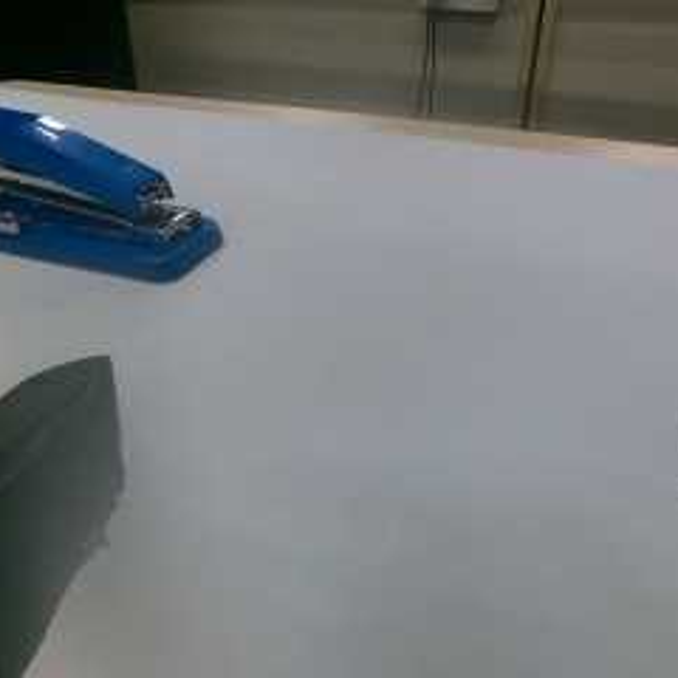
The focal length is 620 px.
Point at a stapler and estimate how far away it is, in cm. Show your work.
Location: (72, 210)
Endpoints: (70, 265), (95, 140)
Size in pixels = √((95 − 70)² + (265 − 140)²) = 127 px
Real size ≈ 5.9 cm
Distance from the camera = focal length × real size / size in pixels = 620 × 5.9 / 127 = 28.8 cm
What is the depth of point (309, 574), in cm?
15.5
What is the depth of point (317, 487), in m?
0.18
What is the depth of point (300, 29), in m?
1.47
